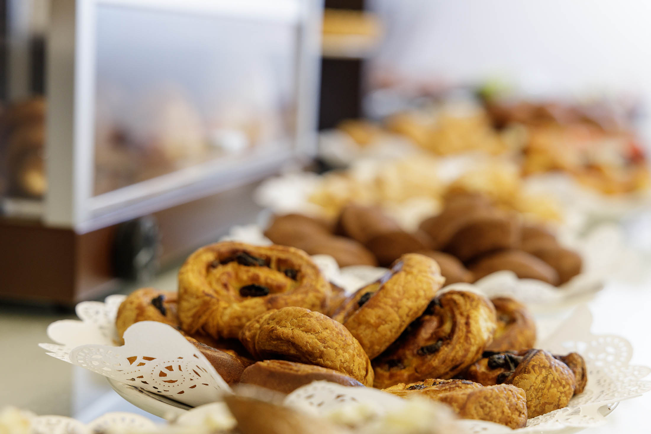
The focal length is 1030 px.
Q1. What's the z-distance of the pile of pastries at (360, 331) from the camera in mm? No need to be exact. Answer in a sentence.
A1. It's roughly 523 mm from the lens.

Q2. From end to end, how long is the pile of pastries at (360, 331) in mm? No need to be exact. Answer in a sentence.
A2. I'd say 237 mm.

